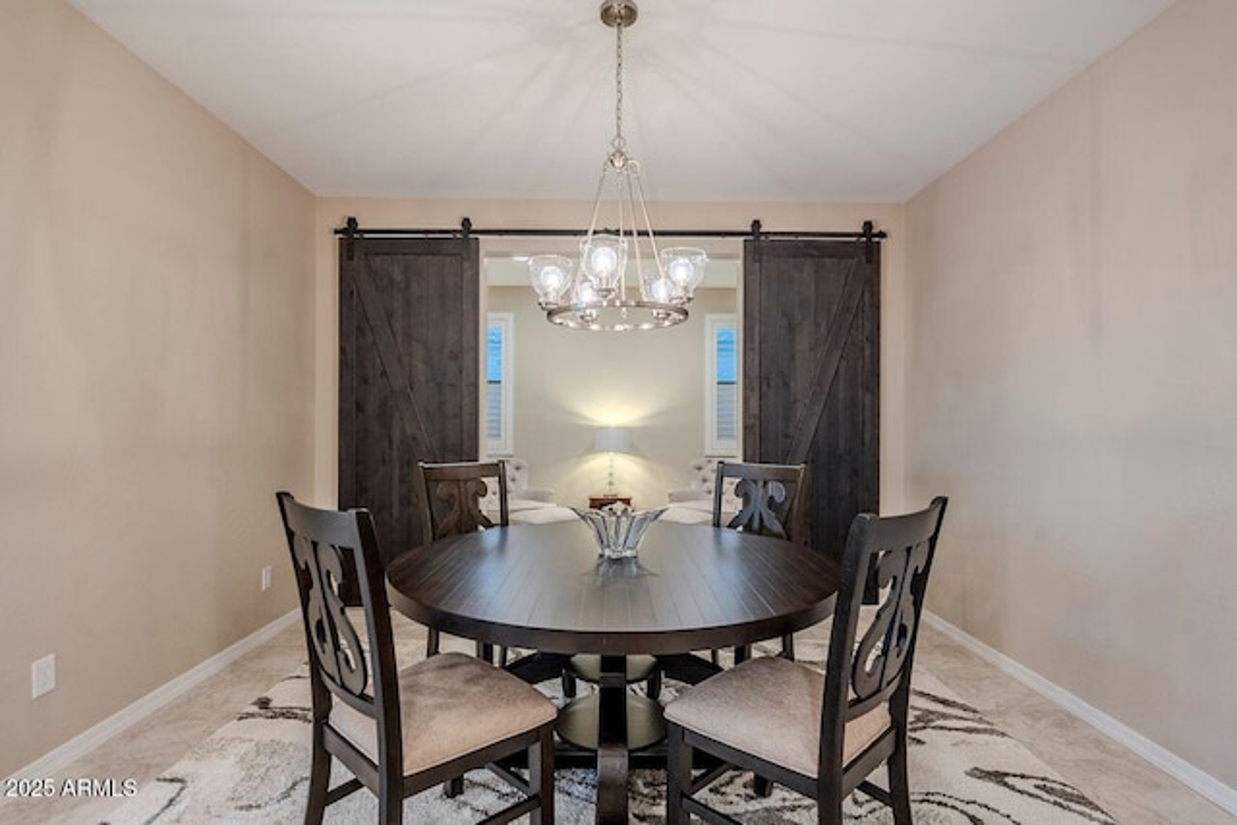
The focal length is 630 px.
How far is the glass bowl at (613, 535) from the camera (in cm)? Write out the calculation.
Opposite edges: (571, 510), (666, 510)
Real span ≈ 30.2 cm
Apparent span = 666 - 571 = 95 px
Depth = focal length * real span / apparent span = 630 * 30.2 / 95 = 200.3 cm
